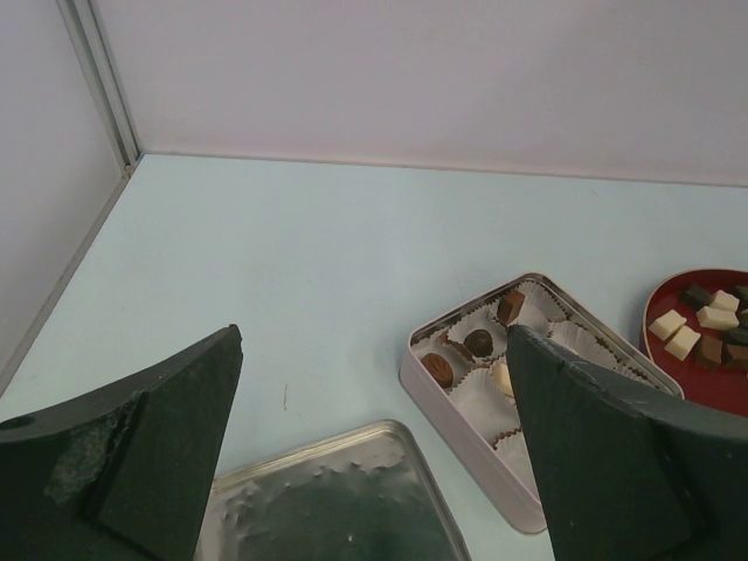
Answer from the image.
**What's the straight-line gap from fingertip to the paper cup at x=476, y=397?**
29.1 cm.

